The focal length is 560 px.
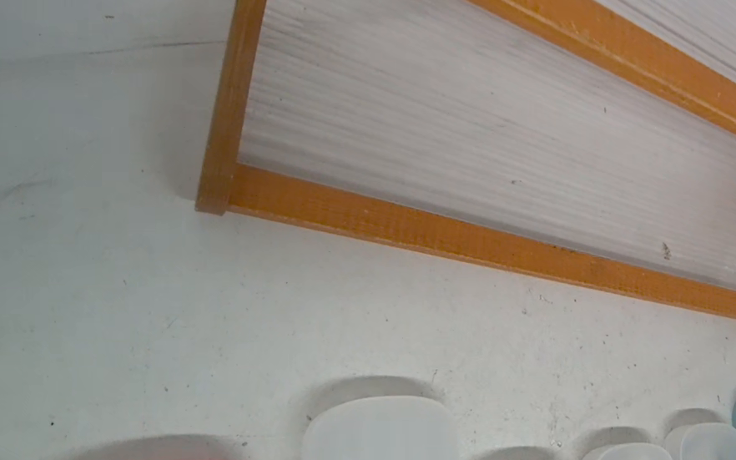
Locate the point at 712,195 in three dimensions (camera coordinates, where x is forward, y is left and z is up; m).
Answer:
(0.424, -0.292, 0.030)

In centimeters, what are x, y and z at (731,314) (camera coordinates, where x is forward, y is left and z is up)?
(38.2, -28.3, -6.2)

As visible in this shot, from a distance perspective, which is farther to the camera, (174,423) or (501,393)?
(501,393)

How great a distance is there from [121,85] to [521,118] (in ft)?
0.71

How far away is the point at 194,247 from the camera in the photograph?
0.961 feet

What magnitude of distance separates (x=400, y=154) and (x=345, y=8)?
0.08 metres

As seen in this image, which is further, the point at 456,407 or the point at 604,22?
the point at 456,407

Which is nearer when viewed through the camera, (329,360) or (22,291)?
(22,291)

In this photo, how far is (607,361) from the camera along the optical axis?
0.35 metres

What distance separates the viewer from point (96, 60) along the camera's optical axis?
301 mm

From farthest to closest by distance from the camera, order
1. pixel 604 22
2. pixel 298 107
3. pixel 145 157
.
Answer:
pixel 298 107
pixel 145 157
pixel 604 22

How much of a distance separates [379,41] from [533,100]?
0.11 metres

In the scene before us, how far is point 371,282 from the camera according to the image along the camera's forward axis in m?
0.32

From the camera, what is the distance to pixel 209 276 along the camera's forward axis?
291mm

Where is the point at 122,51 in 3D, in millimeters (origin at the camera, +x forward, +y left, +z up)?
(306, 103, 75)

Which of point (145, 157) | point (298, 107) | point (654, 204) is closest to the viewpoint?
point (145, 157)

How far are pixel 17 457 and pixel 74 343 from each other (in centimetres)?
4.1

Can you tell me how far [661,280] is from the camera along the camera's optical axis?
36.0 cm

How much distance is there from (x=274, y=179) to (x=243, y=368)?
8.3 cm

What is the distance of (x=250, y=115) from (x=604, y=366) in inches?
10.06

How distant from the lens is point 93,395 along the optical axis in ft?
0.88

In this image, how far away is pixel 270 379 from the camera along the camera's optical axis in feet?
0.94

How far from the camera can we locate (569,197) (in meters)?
0.37
